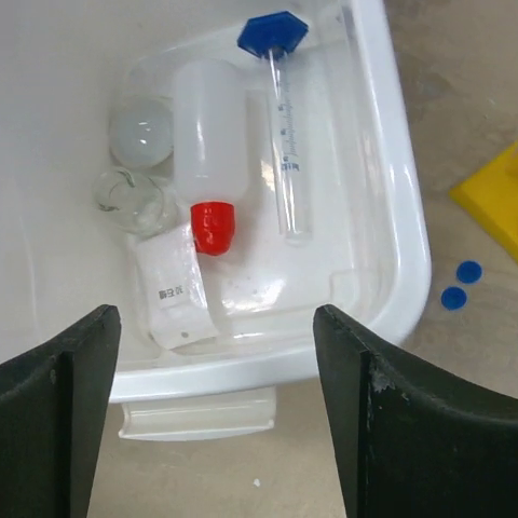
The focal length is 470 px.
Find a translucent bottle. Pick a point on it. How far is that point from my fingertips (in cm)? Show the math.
Where the fingertips would meet: pixel (216, 315), depth ≈ 15.0 cm
Translucent bottle: pixel (210, 99), depth ≈ 36.2 cm
Ahead = object depth − fingertip depth = 36.2 − 15.0 = 21.2 cm
Right of the fingertips ≈ -0.7 cm
Down from the fingertips ≈ -14.4 cm
Straight-line distance = √(ahead² + right² + down²) = √(21.2² + (-0.7)² + (-14.4)²) = 25.6 cm
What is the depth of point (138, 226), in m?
0.38
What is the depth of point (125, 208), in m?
0.37
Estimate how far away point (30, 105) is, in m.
0.31
